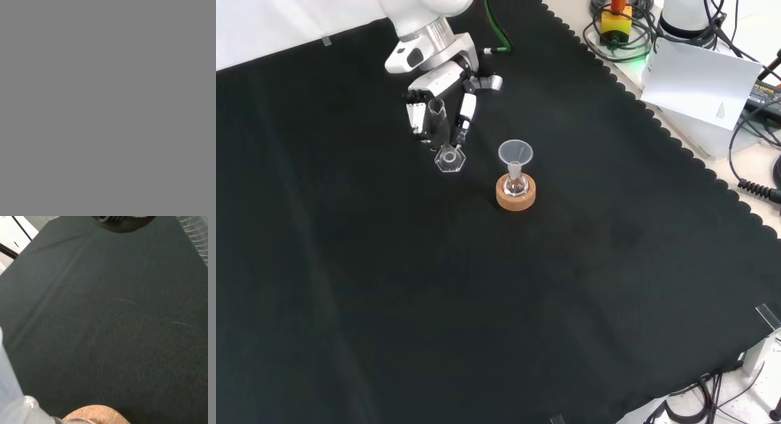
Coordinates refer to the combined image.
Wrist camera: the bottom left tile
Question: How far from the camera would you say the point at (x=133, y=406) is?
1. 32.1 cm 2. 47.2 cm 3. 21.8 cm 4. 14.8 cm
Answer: 3.

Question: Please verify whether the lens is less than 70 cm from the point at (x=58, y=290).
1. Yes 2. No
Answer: 1.

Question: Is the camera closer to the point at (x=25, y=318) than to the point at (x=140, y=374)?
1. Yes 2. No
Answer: 2.

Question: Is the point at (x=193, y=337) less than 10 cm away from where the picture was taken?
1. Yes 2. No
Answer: 2.

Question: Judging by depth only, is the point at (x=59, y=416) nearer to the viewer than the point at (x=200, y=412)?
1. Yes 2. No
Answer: 2.

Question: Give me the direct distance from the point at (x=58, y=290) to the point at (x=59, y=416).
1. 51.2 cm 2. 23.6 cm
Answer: 2.

